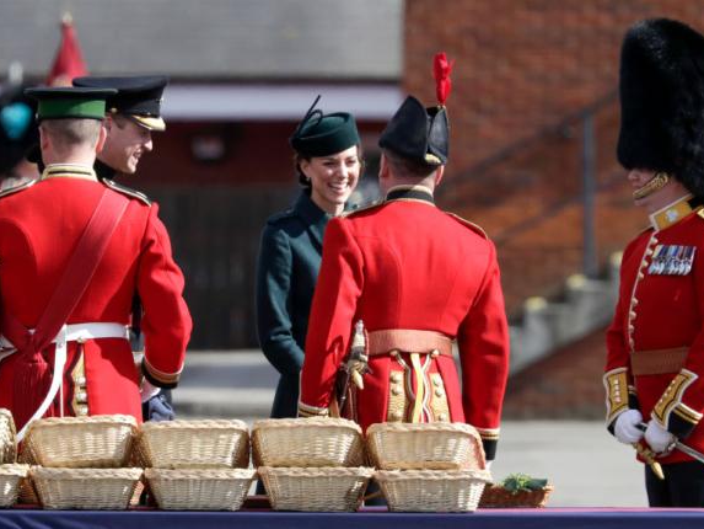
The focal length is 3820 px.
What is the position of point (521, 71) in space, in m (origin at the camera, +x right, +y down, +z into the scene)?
(1.38, -1.57, 31.15)

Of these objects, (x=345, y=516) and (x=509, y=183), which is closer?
(x=345, y=516)

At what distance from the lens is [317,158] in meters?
13.6

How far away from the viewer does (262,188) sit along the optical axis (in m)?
45.8

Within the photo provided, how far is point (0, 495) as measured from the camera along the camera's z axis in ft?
34.1

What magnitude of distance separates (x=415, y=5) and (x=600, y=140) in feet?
6.19

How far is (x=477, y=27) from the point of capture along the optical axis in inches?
1224

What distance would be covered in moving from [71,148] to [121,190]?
0.21 metres

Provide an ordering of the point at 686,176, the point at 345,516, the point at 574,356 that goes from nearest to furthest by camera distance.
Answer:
the point at 345,516, the point at 686,176, the point at 574,356

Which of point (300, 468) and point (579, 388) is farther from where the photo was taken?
point (579, 388)

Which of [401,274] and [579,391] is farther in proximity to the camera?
[579,391]

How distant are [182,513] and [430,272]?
6.29 ft

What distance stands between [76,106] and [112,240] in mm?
431

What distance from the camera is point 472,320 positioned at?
12159 millimetres

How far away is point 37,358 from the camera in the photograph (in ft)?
38.0

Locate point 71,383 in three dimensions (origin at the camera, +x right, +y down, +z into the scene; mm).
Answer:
(-852, 361, 11612)

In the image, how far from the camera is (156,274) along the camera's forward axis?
38.2 ft

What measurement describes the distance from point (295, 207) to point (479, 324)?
191 centimetres

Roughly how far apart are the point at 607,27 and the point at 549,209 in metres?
1.55

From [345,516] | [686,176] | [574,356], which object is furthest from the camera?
[574,356]

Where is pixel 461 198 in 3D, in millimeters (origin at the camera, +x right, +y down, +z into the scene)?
(897, -539, 31335)

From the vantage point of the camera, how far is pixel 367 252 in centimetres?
1189

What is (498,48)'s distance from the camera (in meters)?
31.1
